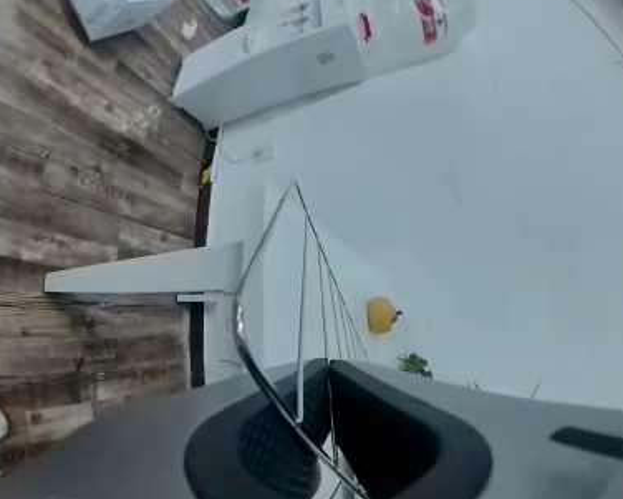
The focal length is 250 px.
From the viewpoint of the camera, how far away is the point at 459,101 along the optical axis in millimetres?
749

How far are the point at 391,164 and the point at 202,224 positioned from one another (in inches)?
32.75

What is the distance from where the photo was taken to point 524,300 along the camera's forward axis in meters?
0.58

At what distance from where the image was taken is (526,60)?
0.66 meters

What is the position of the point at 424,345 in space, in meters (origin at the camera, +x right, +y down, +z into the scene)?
(0.329, 0.285, 0.667)

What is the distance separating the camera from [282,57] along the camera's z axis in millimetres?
799

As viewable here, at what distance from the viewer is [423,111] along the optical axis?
797 millimetres

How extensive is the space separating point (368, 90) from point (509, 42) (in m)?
0.69

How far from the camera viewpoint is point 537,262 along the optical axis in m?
0.58

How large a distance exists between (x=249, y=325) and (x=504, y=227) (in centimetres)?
77.8

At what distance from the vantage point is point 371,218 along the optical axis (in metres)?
0.80

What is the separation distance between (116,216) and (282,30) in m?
0.91

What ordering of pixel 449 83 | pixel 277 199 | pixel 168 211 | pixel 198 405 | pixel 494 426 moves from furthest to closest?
1. pixel 168 211
2. pixel 449 83
3. pixel 277 199
4. pixel 198 405
5. pixel 494 426

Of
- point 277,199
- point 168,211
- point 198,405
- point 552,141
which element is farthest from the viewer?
point 168,211

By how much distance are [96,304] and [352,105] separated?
1169mm

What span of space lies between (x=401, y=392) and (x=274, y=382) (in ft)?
0.15

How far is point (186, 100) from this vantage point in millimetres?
974

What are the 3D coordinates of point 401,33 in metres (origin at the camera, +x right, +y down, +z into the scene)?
(0.333, -0.818, 0.728)

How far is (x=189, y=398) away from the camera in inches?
2.88

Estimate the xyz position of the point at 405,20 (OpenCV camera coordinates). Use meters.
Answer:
(0.335, -0.846, 0.683)

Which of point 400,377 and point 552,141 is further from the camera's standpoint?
point 552,141

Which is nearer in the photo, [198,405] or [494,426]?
[494,426]
